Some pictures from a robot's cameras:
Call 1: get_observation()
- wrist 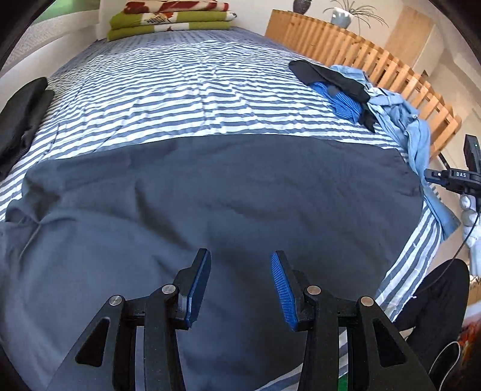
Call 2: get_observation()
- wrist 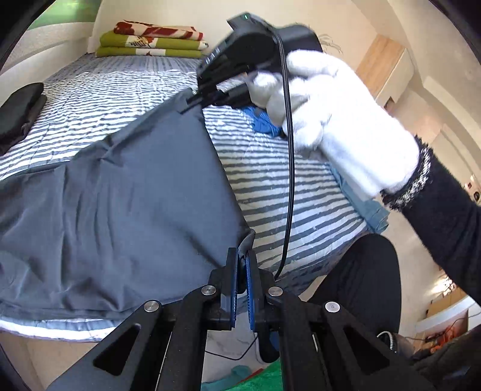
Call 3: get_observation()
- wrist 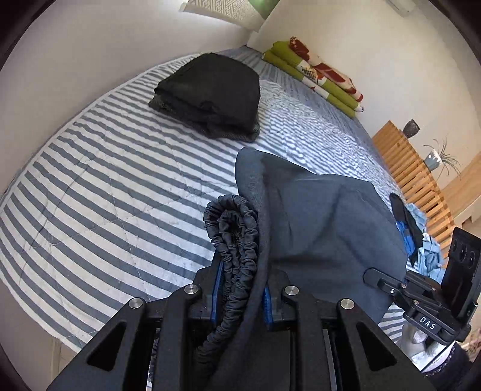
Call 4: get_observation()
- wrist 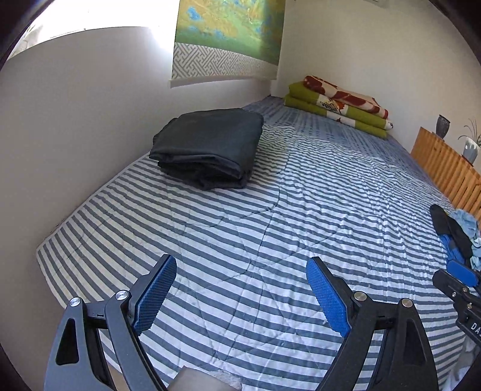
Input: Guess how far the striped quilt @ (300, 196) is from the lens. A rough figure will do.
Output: 0.45 meters.
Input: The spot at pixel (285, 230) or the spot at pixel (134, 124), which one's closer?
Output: The spot at pixel (285, 230).
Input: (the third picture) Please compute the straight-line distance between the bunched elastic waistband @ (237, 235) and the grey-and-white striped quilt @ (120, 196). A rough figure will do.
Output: 0.20 meters.
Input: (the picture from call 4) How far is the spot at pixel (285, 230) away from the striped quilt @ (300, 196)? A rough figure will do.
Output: 0.13 meters.
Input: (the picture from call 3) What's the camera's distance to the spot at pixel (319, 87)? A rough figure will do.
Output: 1.28 meters.
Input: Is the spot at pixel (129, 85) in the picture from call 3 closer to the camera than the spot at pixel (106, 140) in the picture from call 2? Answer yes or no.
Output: No.
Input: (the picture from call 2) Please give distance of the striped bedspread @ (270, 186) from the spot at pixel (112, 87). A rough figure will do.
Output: 0.67 meters.
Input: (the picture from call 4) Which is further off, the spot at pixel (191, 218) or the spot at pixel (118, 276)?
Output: The spot at pixel (191, 218).
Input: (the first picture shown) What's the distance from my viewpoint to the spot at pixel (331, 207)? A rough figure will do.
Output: 0.20 meters.
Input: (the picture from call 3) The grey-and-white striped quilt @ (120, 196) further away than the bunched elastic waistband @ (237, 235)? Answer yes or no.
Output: Yes.
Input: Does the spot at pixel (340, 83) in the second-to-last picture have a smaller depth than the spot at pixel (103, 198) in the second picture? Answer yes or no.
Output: No.
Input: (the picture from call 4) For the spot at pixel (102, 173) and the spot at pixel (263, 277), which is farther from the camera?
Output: The spot at pixel (102, 173).
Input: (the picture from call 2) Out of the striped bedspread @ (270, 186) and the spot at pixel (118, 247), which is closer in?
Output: The spot at pixel (118, 247).
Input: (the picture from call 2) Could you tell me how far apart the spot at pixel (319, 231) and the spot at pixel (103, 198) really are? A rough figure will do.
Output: 0.36 meters.
